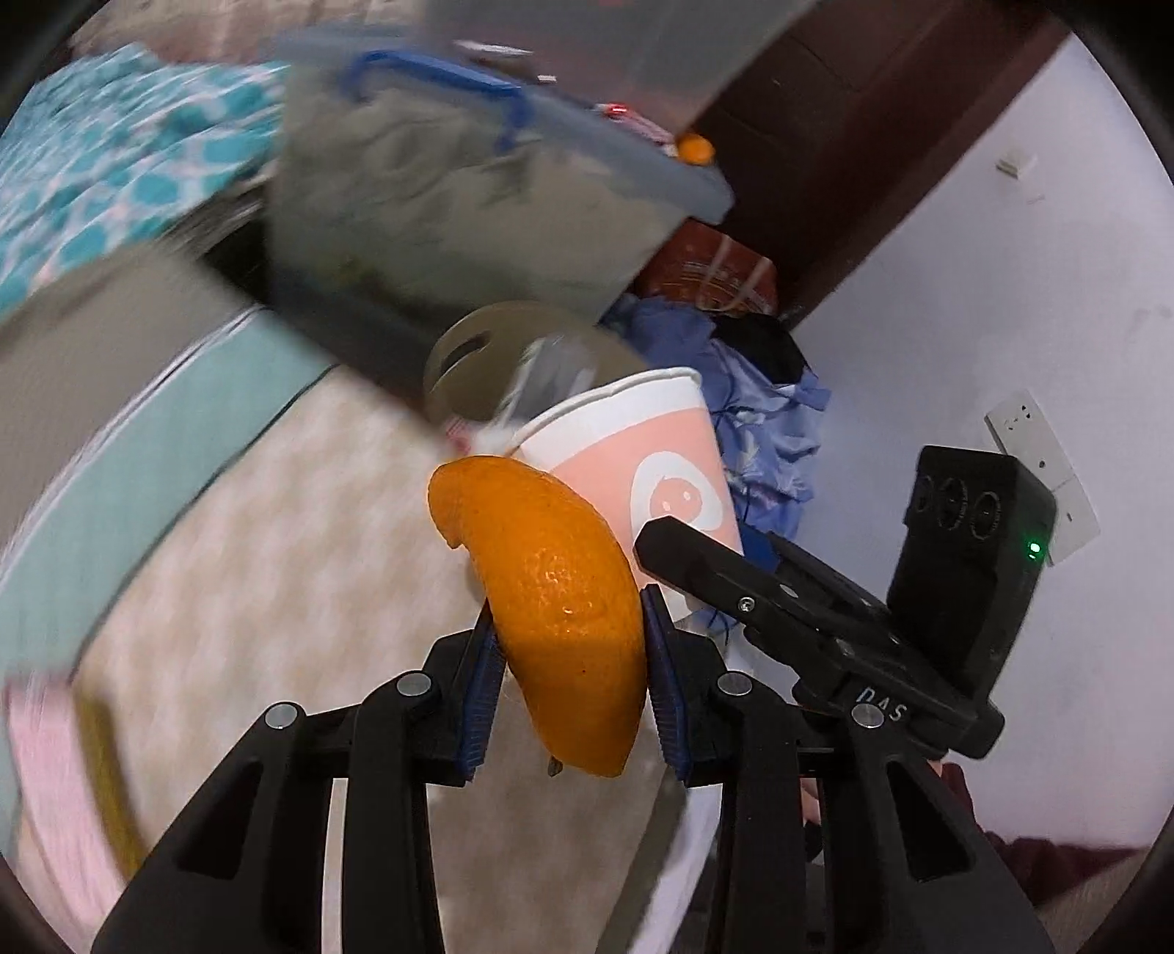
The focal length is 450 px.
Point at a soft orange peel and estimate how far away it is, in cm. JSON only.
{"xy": [551, 610], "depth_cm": 9.6}
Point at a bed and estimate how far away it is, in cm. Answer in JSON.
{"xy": [243, 573], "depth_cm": 16.0}
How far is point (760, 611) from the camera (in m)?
0.121
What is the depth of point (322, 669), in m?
0.158
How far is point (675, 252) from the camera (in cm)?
93.2
